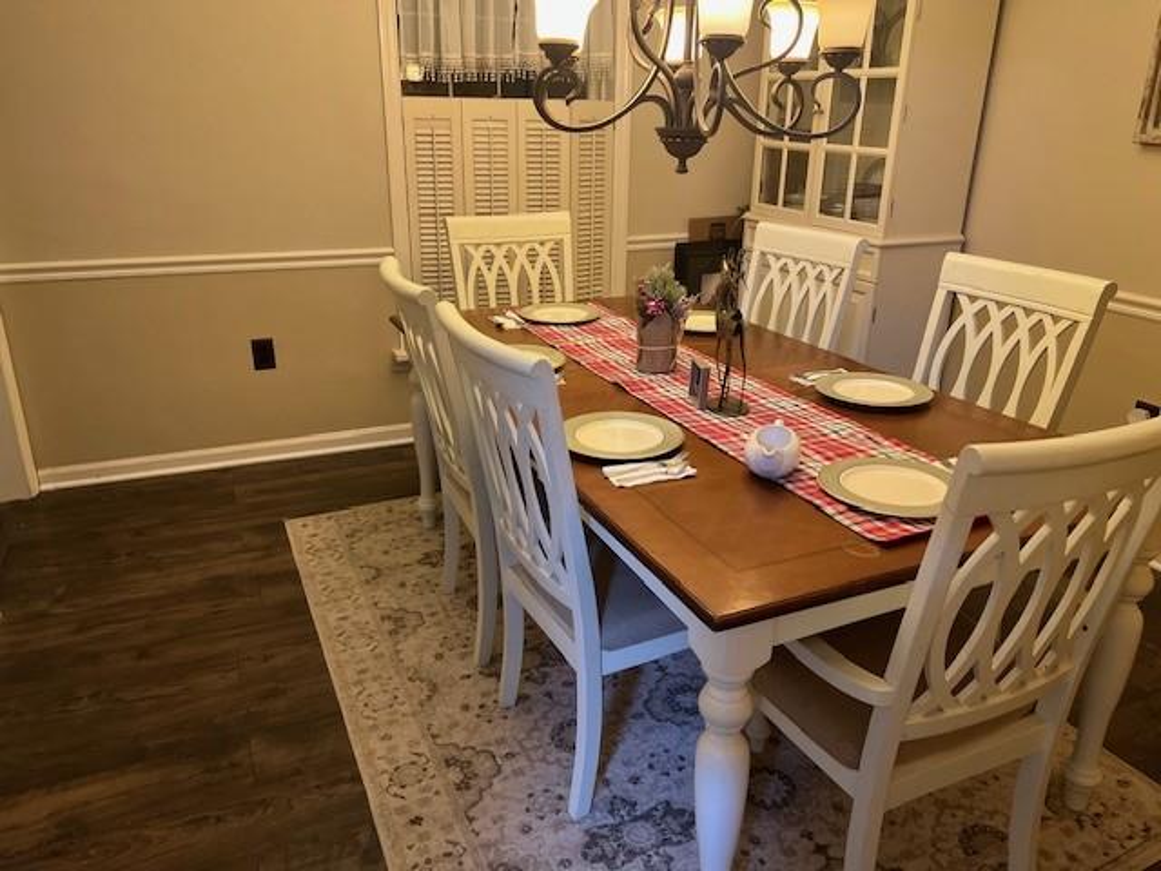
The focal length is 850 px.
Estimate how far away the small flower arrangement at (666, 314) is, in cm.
209.3
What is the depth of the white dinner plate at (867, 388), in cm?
198.6
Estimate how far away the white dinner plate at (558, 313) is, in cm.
265.0
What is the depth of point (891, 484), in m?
1.52
